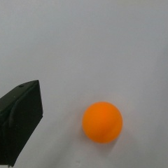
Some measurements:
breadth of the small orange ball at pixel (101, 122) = 4 centimetres.
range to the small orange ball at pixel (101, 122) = 14 centimetres.
